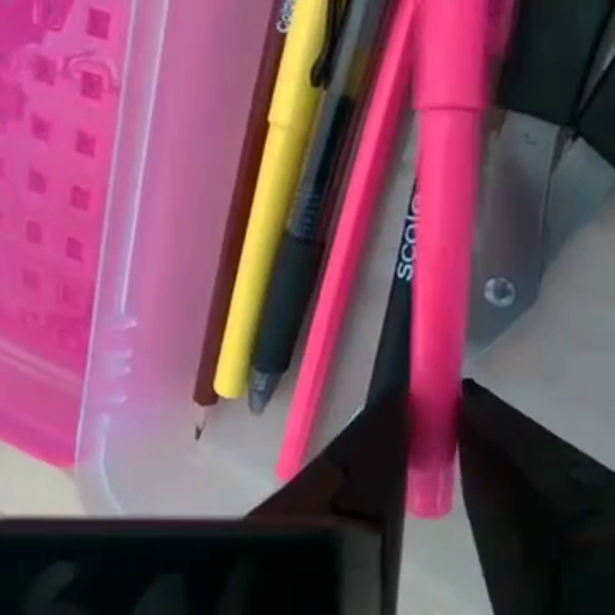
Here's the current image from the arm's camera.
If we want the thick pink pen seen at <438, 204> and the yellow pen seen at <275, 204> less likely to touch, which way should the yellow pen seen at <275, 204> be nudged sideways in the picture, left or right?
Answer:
Left
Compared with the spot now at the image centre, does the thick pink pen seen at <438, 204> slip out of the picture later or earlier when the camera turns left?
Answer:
Earlier
